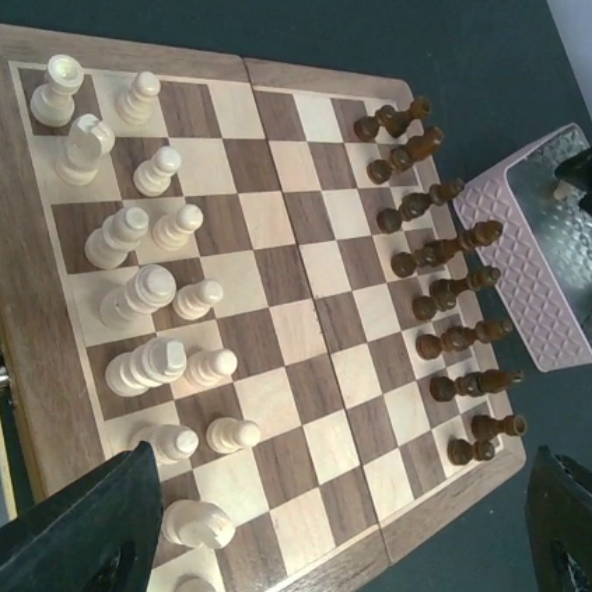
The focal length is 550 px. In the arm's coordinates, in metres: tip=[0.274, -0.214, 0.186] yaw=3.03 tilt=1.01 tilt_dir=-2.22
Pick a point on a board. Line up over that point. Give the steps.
Board: at (347, 484)
Going straight down, the gripper lands at: (96, 493)
Gap right in the picture ≈ 0.123 m
Gap up in the picture ≈ 0.007 m
Picture right, in the arm's axes = (cos(yaw), sin(yaw)) = (cos(3.03), sin(3.03)) = (-0.994, 0.111)
Picture up, in the arm's axes = (-sin(yaw), cos(yaw)) = (-0.111, -0.994)
Move = gap right · picture right + gap up · picture up = 0.123 · (-0.994, 0.111) + 0.007 · (-0.111, -0.994) = (-0.123, 0.007) m
New position = tip + move = (0.274, -0.214) + (-0.123, 0.007) = (0.151, -0.207) m
Distance to move = √((-0.123)² + 0.007²) = 0.123 m
Lined up before the move (within 0.02 m)? 0.123 ≥ 0.02, so no
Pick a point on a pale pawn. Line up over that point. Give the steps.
Pale pawn: at (52, 104)
Going straight down, the gripper lands at: (96, 493)
Gap right in the picture ≈ -0.046 m
Gap up in the picture ≈ 0.148 m
Picture right, in the arm's axes = (cos(yaw), sin(yaw)) = (cos(3.03), sin(3.03)) = (-0.994, 0.111)
Picture up, in the arm's axes = (-sin(yaw), cos(yaw)) = (-0.111, -0.994)
Move = gap right · picture right + gap up · picture up = -0.046 · (-0.994, 0.111) + 0.148 · (-0.111, -0.994) = (0.029, -0.152) m
New position = tip + move = (0.274, -0.214) + (0.029, -0.152) = (0.303, -0.366) m
Distance to move = √(0.029² + (-0.152)²) = 0.155 m
Lined up before the move (within 0.02 m)? 0.155 ≥ 0.02, so no
